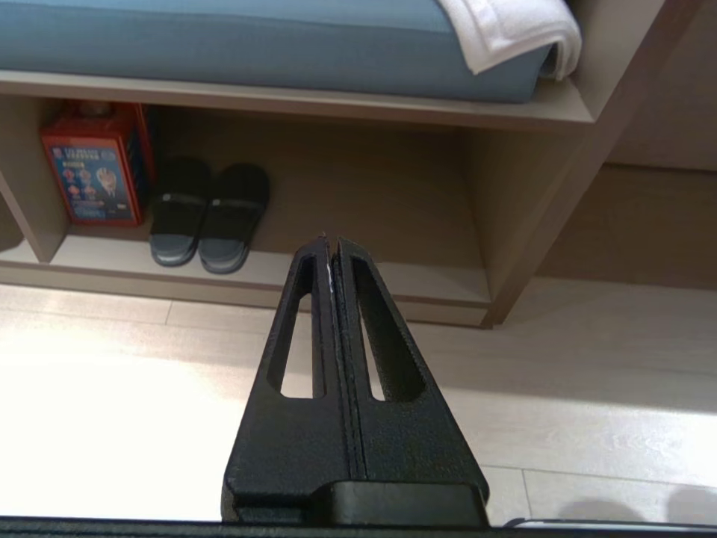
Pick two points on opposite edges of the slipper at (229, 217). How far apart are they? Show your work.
True span ≈ 9.5 cm
Endpoints: (207, 212), (256, 224)
Span in the image = √((256 − 207)² + (224 − 212)²) = 50 px
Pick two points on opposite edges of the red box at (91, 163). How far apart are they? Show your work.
True span ≈ 18.6 cm
Endpoints: (49, 161), (152, 166)
Span in the image = √((152 − 49)² + (166 − 161)²) = 103 px
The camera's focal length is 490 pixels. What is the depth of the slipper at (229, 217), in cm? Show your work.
Distance from the camera = focal length × true span ÷ span in the image = 490 × 9.5 ÷ 50 = 93.1 cm
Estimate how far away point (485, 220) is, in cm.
88.5
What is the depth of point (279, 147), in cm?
107.6
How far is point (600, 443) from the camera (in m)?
0.75
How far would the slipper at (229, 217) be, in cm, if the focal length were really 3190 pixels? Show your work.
Distance from the camera = focal length × true span ÷ span in the image = 3190 × 9.5 ÷ 50 = 606.1 cm
